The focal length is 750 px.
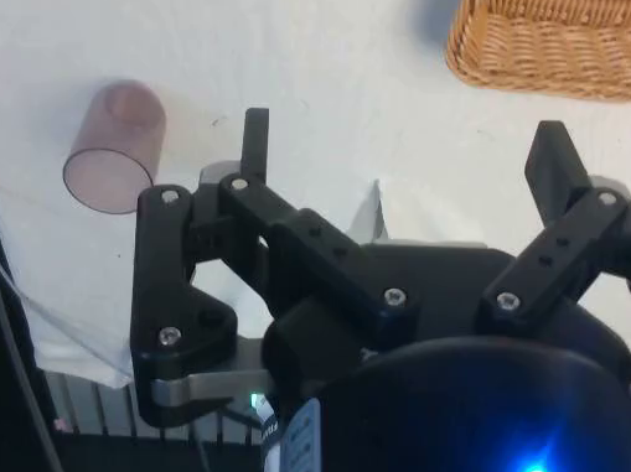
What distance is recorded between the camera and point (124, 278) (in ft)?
2.65

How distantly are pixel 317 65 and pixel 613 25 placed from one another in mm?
222

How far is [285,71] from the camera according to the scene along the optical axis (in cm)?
61.3

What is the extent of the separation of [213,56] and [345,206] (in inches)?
7.84

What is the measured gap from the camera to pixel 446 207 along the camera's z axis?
2.361 feet

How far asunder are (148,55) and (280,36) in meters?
0.11

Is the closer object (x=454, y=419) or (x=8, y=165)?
(x=454, y=419)

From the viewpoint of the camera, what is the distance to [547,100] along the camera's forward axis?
629mm

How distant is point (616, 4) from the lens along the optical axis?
55.7cm

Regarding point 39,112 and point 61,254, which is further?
point 61,254

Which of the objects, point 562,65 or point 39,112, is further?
point 39,112

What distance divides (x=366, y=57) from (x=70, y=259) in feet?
1.27

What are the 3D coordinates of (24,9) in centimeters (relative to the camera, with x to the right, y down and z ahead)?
(-22.3, -17.4, 57.7)

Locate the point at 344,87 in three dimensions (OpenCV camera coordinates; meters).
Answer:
(0.023, -0.123, 0.624)

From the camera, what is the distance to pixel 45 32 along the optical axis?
0.59m

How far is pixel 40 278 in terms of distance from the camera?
81.2 centimetres

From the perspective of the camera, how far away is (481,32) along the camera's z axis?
1.793 feet

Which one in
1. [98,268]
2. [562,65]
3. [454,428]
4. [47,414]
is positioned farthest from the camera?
[47,414]

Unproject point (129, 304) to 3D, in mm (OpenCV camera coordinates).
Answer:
(-209, 77, 841)

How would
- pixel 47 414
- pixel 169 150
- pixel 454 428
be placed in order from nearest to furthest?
1. pixel 454 428
2. pixel 169 150
3. pixel 47 414

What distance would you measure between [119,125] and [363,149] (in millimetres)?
213

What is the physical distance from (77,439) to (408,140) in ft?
2.23

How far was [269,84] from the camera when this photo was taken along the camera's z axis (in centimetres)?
62.3
